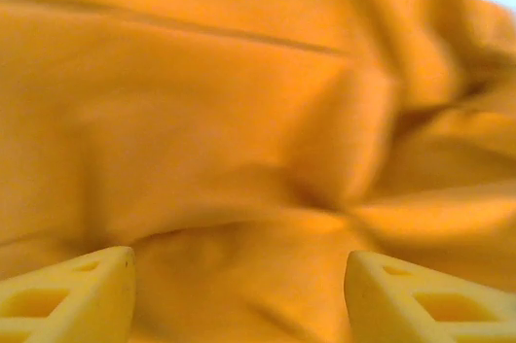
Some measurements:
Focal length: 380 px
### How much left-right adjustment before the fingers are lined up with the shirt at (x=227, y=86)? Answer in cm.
0.7 left

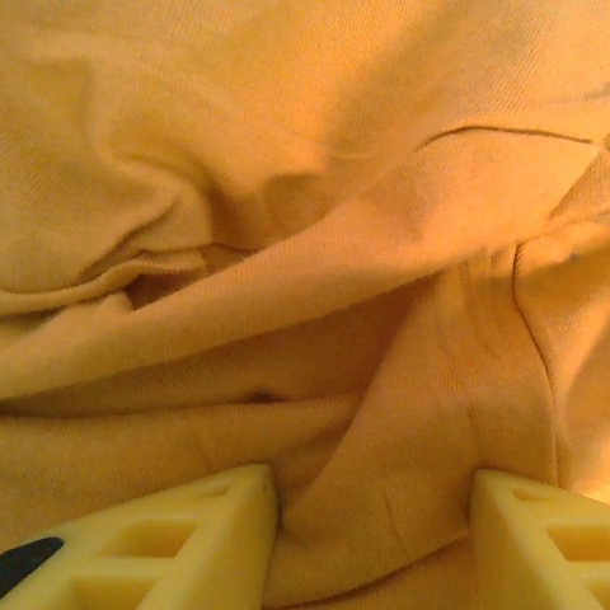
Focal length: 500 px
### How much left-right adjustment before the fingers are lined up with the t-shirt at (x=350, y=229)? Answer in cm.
0.4 left

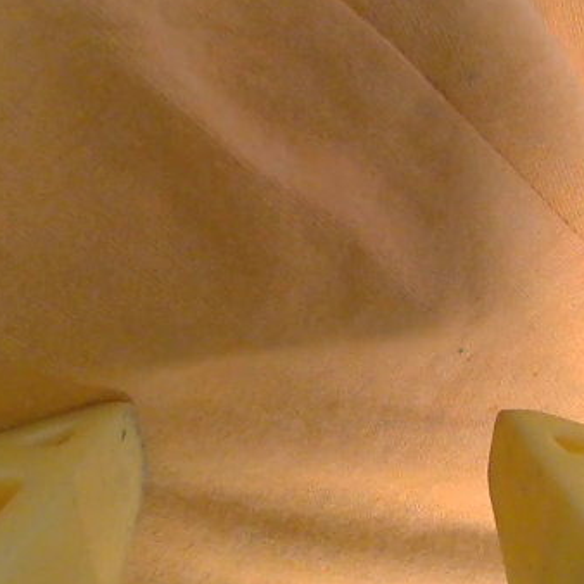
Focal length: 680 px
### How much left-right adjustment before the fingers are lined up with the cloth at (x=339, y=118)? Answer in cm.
0.3 right

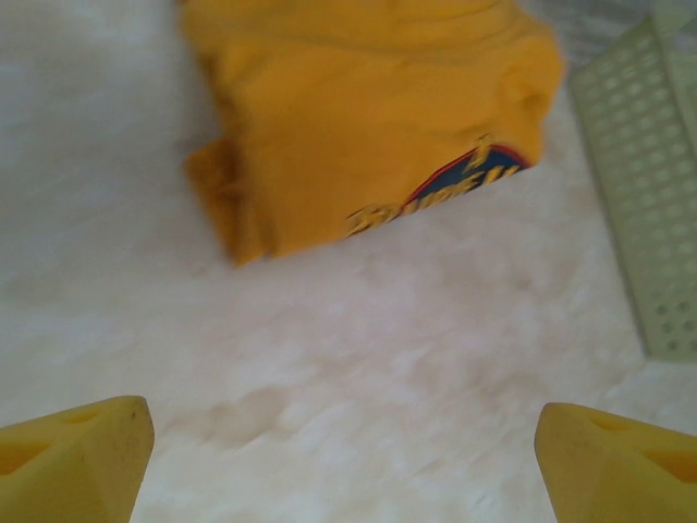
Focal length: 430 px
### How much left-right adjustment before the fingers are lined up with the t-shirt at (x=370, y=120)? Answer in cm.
1.3 right

